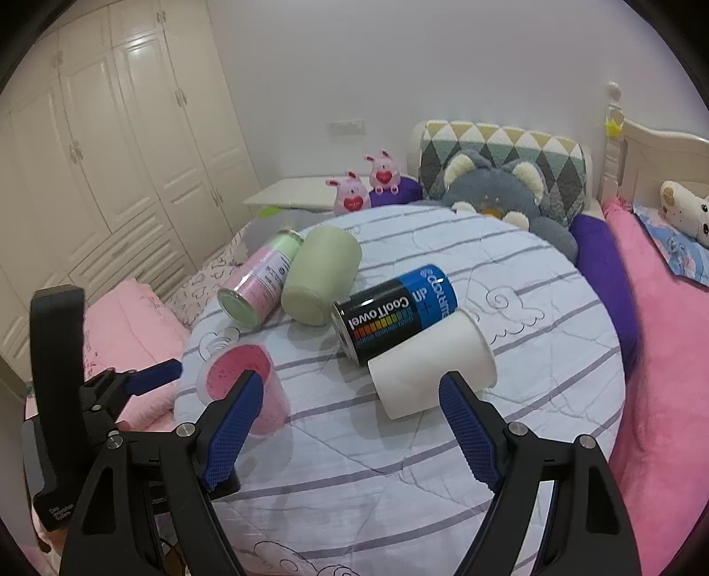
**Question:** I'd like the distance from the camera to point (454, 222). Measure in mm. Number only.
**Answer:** 427

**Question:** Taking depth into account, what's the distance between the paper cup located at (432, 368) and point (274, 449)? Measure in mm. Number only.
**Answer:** 150

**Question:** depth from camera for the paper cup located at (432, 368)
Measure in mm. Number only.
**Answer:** 183

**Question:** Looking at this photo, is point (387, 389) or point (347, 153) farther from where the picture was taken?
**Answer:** point (347, 153)

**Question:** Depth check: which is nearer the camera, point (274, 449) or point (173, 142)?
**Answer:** point (274, 449)

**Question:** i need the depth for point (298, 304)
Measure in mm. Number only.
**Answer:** 290

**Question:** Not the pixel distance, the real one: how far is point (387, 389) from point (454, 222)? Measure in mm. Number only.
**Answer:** 345

